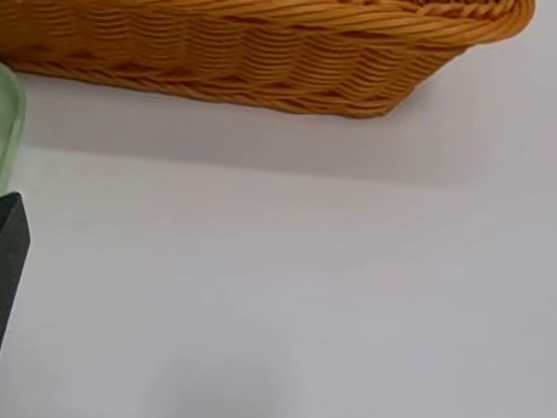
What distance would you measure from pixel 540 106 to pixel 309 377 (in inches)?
8.78

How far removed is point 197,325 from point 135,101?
0.130 m

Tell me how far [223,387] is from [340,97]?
0.158m

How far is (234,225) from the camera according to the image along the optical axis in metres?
0.349

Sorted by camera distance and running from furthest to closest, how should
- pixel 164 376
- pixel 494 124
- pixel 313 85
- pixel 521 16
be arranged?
pixel 494 124 → pixel 313 85 → pixel 521 16 → pixel 164 376

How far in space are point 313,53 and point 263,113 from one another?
0.057 meters

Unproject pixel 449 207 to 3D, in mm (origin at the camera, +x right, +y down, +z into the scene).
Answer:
(81, 0, 378)

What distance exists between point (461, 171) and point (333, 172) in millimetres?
66

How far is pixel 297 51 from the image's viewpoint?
34.9 cm

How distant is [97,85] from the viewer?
39.0 centimetres

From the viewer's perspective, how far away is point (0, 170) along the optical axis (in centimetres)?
34.2

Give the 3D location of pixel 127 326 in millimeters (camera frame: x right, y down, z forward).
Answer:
(-59, 46, 306)

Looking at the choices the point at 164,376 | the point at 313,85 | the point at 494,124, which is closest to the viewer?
the point at 164,376

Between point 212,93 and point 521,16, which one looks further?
point 212,93

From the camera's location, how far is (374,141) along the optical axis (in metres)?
0.399

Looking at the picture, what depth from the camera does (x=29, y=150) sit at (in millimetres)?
357

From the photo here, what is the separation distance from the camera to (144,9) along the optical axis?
1.031 feet

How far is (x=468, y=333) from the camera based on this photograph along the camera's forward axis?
33.2cm

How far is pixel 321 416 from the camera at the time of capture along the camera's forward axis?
11.62 inches

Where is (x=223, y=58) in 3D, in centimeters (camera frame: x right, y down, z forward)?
(-2.5, -6.7, 36.1)

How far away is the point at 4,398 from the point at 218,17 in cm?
16.9

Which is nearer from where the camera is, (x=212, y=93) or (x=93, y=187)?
(x=93, y=187)

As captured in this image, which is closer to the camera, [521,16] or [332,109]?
[521,16]
